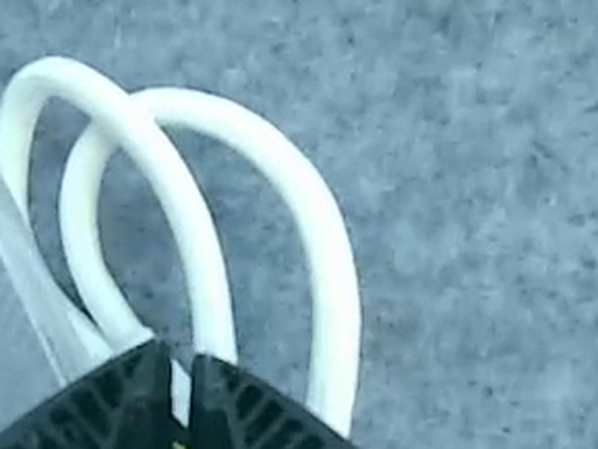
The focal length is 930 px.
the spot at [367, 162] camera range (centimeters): 15.0
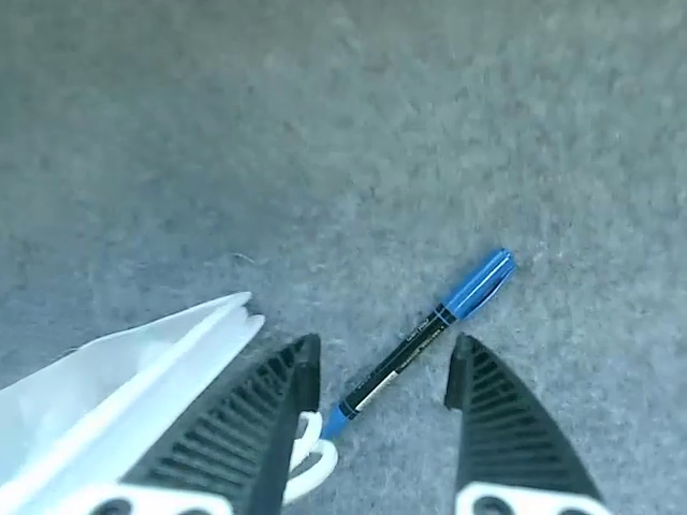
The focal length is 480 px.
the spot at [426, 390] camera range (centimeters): 24.9
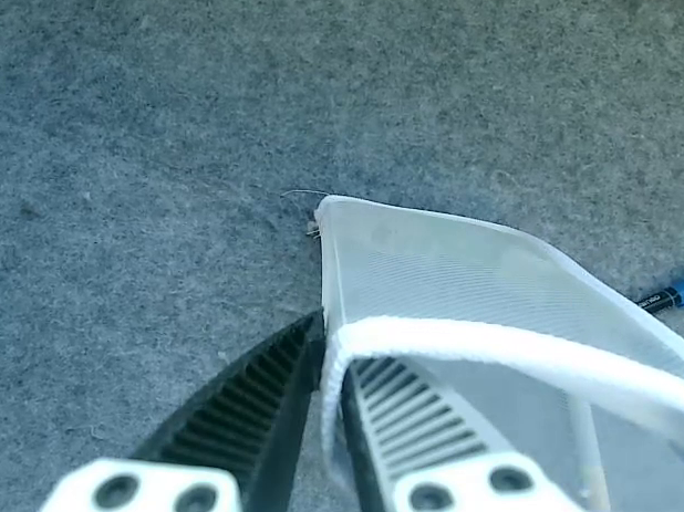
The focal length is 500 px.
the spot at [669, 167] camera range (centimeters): 30.8
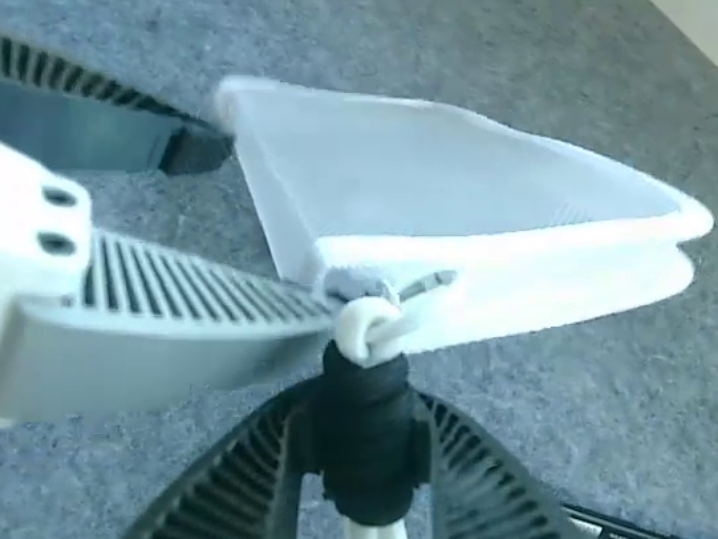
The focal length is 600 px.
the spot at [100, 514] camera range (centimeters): 22.5
